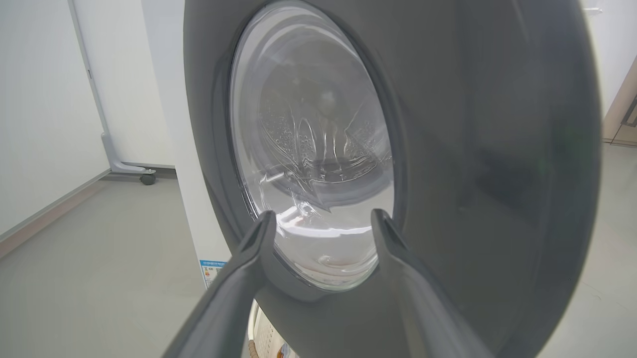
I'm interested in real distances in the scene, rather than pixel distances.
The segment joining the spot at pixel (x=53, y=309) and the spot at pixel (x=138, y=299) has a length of 19.5 centimeters.
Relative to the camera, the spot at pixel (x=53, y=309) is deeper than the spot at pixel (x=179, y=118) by 15.0 centimeters.
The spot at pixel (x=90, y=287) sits 62.5 centimeters from the camera.
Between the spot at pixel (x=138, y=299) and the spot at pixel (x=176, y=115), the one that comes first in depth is the spot at pixel (x=176, y=115).
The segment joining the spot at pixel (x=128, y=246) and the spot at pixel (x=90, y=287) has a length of 16.2 centimeters.
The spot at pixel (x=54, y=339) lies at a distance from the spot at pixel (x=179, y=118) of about 57.5 centimeters.
